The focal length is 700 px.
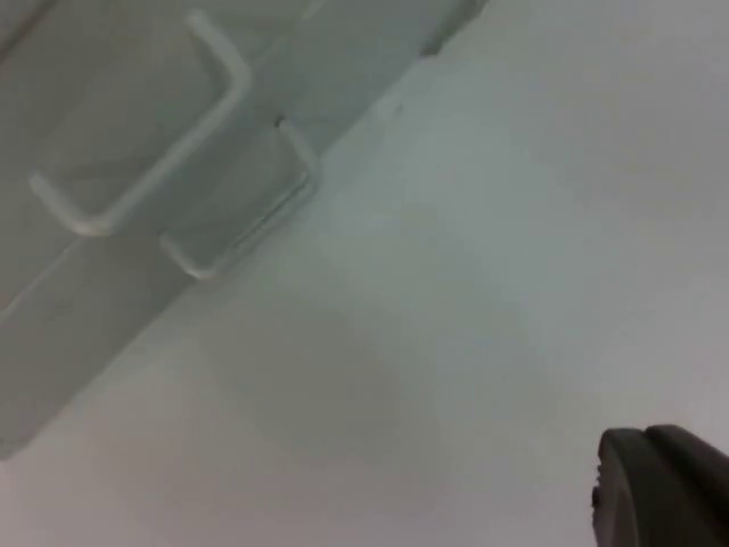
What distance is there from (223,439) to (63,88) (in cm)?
17.6

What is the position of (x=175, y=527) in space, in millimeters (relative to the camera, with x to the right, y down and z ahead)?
(-86, 108, 315)

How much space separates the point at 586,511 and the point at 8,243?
0.776 ft

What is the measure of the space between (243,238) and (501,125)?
12.6 centimetres

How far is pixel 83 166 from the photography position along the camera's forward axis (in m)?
0.206

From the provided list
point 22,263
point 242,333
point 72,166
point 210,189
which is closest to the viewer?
point 72,166

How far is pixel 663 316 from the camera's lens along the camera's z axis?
292mm

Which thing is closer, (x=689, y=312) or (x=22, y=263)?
(x=22, y=263)

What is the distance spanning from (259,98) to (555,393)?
0.169 metres

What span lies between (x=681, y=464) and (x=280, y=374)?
22.9 cm

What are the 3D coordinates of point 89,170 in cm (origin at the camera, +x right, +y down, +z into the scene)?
(-8.2, -3.4, 20.7)

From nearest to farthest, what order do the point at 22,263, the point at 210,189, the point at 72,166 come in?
1. the point at 72,166
2. the point at 22,263
3. the point at 210,189

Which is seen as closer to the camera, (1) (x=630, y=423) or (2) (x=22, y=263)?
(2) (x=22, y=263)

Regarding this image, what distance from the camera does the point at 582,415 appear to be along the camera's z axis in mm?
293

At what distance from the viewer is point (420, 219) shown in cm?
31.4

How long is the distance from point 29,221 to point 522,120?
203 millimetres

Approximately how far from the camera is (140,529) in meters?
0.318

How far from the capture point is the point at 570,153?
0.305 m

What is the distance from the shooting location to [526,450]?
0.295 meters

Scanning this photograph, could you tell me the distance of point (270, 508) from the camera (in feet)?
0.996

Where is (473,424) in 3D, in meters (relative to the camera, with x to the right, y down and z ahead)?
(0.045, 0.059, 0.300)

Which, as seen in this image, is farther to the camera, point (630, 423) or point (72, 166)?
point (630, 423)

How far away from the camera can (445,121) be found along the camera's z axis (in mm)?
317
